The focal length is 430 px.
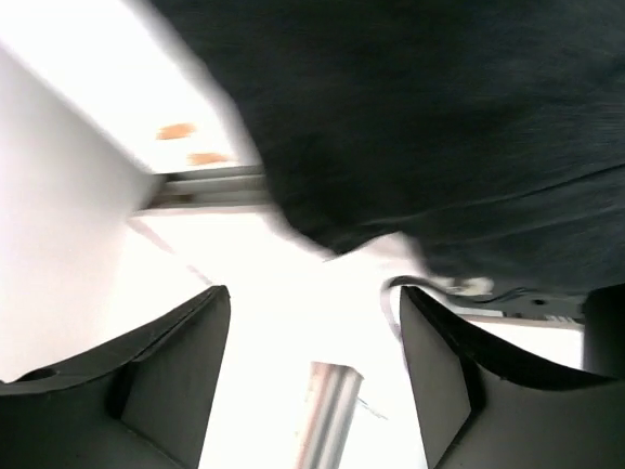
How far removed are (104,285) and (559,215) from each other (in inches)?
10.27

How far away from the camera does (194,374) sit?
11.4 centimetres

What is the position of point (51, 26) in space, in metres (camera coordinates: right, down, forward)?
(-0.104, -0.083, 0.175)

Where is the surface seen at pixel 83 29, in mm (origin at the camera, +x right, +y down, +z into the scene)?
(-89, -80, 170)

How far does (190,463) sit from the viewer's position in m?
0.11

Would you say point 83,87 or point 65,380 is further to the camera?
point 83,87

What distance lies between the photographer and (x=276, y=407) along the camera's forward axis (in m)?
0.43

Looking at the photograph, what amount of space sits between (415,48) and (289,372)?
0.39 m

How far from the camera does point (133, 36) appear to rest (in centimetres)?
16.3

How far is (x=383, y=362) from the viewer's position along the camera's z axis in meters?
0.39

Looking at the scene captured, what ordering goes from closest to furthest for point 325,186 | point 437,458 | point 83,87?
1. point 437,458
2. point 325,186
3. point 83,87

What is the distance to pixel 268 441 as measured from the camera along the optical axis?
42.0 cm

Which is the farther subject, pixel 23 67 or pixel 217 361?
pixel 23 67

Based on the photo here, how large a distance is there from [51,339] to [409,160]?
0.23 meters

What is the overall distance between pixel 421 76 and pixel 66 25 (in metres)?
0.14

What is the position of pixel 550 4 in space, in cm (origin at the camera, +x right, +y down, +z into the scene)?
(5.7, -5.5, 10.0)

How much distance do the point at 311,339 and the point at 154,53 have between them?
313 mm

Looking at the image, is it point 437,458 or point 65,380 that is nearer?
point 65,380

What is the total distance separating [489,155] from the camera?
13.3 centimetres

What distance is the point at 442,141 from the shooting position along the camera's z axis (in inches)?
5.36

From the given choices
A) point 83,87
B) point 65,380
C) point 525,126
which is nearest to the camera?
point 65,380

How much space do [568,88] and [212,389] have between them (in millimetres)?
136

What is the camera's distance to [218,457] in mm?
364
